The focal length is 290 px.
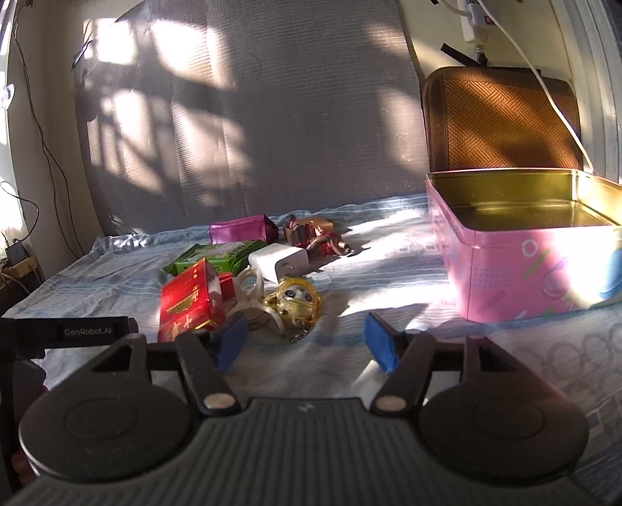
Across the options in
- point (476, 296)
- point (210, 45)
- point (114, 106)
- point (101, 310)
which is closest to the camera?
point (476, 296)

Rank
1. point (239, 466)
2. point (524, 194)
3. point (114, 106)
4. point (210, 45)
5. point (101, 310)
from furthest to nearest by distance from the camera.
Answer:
point (114, 106), point (210, 45), point (524, 194), point (101, 310), point (239, 466)

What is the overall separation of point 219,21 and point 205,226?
16.16 inches

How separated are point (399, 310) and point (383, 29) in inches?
17.81

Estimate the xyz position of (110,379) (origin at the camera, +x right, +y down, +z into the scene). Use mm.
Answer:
(-48, 32, 54)

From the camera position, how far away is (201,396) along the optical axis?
0.057 m

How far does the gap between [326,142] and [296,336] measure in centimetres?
36.0

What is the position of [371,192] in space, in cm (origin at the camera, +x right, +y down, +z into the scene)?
(11.7, -10.0, 48.9)

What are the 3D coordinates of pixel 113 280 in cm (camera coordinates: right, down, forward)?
(-31.8, 5.2, 40.9)

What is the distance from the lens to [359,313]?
0.225 m

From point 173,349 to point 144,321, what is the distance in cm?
23.7

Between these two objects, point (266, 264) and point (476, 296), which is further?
point (266, 264)

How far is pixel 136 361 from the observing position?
0.067m

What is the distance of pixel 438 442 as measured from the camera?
0.042 metres

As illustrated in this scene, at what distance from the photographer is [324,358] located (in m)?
0.184

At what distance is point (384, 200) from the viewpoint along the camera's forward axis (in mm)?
481

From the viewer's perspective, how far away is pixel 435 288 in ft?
0.786

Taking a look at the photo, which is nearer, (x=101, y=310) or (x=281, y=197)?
(x=101, y=310)

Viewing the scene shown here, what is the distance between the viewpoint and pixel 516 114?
1.185ft

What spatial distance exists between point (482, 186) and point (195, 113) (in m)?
0.529

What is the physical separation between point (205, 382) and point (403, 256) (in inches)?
11.37

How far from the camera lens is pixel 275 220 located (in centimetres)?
51.8
